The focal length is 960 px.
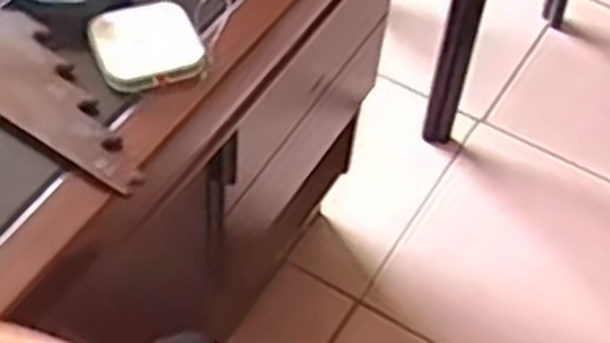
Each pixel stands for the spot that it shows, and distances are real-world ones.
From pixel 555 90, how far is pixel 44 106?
1.23 m

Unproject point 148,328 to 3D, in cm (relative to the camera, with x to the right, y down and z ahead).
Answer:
(-18.7, 18.7, 115.0)

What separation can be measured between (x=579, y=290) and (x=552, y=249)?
0.221 feet

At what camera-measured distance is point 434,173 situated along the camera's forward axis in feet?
4.84

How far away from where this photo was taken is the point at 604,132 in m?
1.49

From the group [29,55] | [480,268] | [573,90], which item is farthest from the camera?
[573,90]

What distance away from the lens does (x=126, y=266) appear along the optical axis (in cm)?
110.4

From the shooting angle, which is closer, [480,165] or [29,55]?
[29,55]

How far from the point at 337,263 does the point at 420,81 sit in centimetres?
48.9

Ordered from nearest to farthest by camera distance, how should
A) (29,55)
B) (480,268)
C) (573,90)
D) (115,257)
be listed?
(29,55), (115,257), (480,268), (573,90)

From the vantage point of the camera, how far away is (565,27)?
5.473 feet

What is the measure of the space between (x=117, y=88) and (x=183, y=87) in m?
0.03

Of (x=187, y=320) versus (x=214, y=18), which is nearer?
(x=214, y=18)

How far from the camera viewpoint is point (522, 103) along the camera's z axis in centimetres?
153.3

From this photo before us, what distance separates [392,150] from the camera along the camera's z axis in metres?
1.48

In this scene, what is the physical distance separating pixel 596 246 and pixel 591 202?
0.240 feet

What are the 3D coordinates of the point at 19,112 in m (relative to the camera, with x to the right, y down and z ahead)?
(-0.135, -0.028, 0.450)

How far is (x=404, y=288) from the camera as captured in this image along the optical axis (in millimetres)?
1324

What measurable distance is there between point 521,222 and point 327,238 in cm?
29.2

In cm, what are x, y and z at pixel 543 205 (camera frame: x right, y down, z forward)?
(35.2, 5.0, 144.0)

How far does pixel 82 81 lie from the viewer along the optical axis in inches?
18.81

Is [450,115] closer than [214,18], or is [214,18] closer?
[214,18]

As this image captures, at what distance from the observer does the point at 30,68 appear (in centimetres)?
47.4
